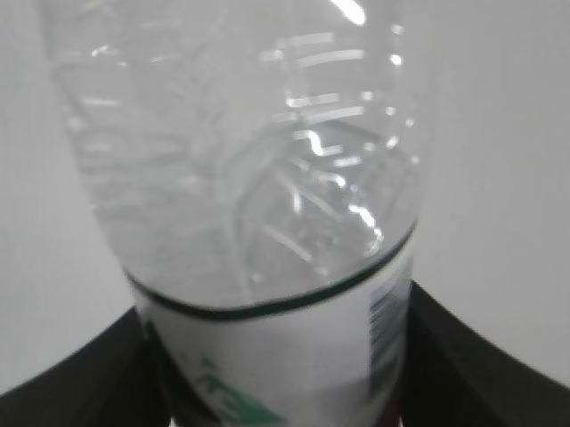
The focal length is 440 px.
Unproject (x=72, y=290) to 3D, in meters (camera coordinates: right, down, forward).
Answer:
(-0.143, 0.062, 0.294)

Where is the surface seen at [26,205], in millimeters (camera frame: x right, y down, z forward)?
(-181, 6, 306)

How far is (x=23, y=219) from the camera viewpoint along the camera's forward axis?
30.7 cm

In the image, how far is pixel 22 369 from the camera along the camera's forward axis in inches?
11.54

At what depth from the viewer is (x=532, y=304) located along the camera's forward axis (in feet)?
0.893

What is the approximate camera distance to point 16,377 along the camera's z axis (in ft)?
0.957

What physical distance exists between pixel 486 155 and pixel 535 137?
3.0cm

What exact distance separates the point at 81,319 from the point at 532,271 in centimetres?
29.1

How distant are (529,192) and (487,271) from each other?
55mm

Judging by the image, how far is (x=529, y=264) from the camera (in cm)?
27.3

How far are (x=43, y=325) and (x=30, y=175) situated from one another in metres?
0.102

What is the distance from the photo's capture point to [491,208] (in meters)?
0.278

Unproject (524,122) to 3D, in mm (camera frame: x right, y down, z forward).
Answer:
(146, -46, 271)

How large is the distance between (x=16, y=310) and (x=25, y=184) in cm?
8.6

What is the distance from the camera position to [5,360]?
0.293 metres

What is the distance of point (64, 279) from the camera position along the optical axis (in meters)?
0.296

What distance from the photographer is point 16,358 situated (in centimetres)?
29.6
